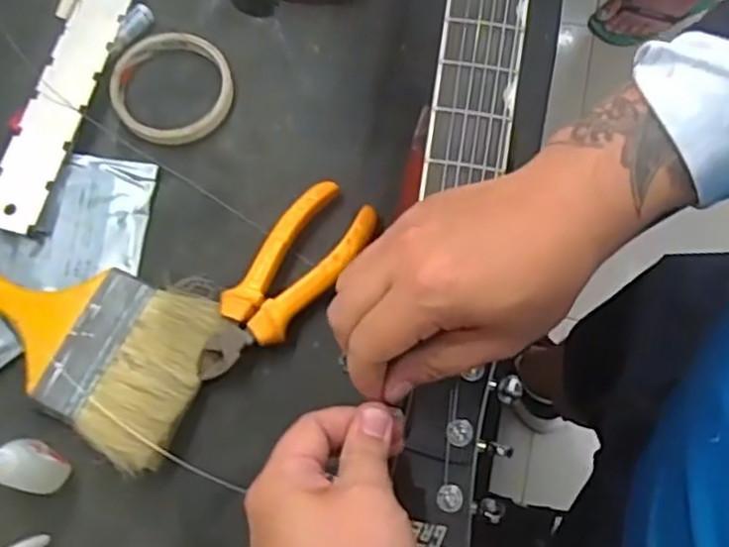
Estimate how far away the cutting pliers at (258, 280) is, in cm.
47.2
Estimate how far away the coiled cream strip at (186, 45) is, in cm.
51.8
